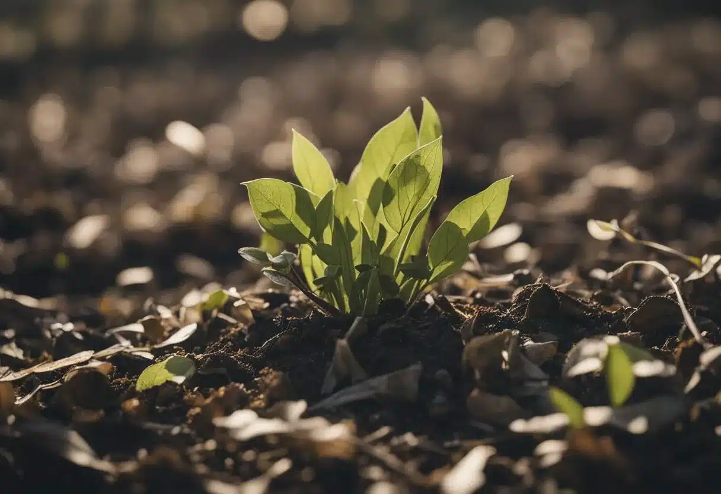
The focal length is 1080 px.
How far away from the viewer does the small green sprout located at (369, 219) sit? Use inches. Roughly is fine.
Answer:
Around 19 in
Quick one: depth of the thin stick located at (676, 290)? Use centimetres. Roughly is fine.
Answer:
Around 48 cm
